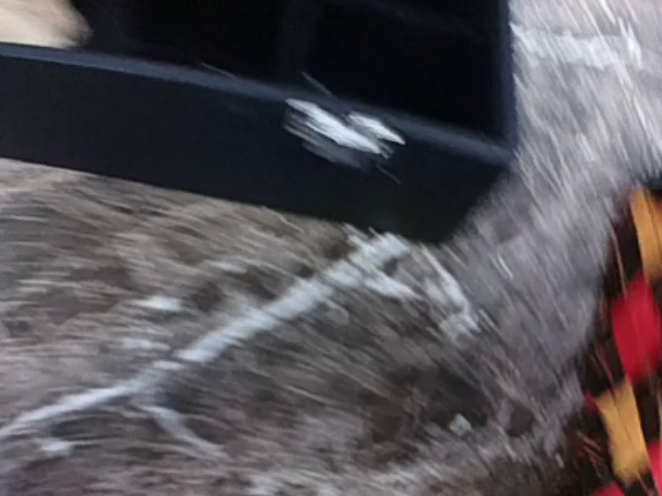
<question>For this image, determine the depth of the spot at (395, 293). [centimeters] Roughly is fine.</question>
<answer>24 cm</answer>
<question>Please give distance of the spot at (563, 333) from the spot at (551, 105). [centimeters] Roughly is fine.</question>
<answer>14 cm</answer>
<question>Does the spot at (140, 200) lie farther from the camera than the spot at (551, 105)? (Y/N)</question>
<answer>N</answer>
